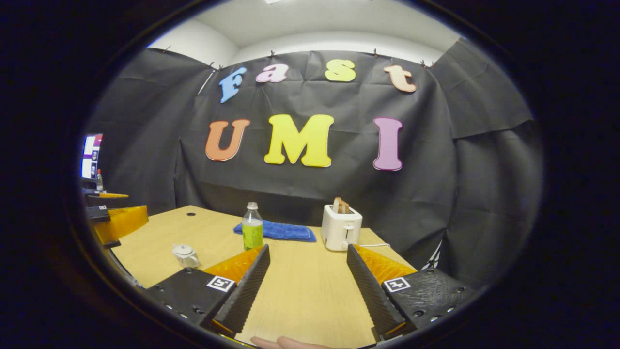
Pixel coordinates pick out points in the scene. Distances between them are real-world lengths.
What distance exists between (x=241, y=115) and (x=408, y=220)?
121.8 cm

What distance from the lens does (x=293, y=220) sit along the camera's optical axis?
2.651 ft

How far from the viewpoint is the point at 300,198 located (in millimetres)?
784

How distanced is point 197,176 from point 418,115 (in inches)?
58.32

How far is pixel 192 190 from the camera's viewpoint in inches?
36.60

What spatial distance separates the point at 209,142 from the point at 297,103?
0.681m

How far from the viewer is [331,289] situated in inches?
11.80

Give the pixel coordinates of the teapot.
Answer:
(186,255)

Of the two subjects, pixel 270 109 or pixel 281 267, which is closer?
pixel 281 267

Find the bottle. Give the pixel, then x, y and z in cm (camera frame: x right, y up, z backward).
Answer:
(252, 233), at (-16.9, -17.7, -39.6)

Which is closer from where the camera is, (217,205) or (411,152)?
(411,152)

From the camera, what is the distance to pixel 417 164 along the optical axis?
2.139 ft

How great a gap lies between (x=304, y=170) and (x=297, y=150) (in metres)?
0.130

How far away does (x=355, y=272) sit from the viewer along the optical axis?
10.8 cm

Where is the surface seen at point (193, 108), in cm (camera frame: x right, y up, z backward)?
(-105.8, 71.8, -95.2)

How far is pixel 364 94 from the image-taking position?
0.750m

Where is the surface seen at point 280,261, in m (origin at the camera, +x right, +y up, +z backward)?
(-0.102, -0.307, -0.435)

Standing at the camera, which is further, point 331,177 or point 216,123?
point 216,123

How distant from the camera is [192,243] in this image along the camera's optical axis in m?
0.408
